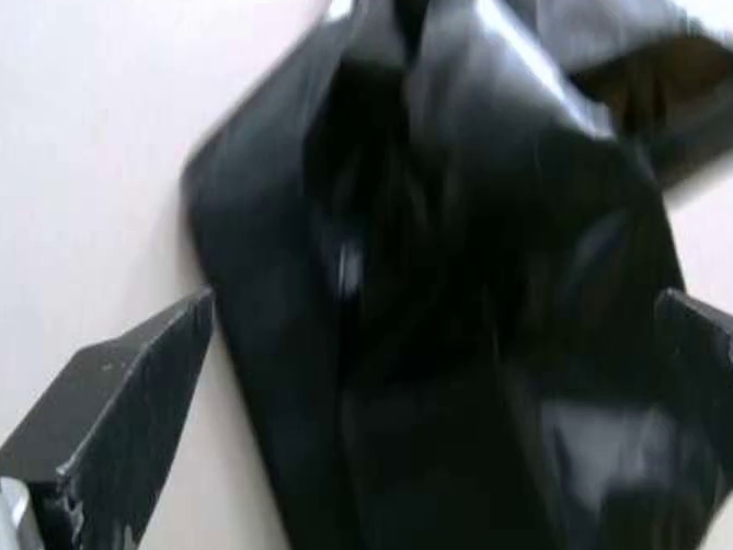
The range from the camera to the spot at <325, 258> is 29.4cm.
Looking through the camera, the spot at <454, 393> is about 28.9cm away.
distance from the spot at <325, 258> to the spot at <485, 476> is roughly 12.7cm
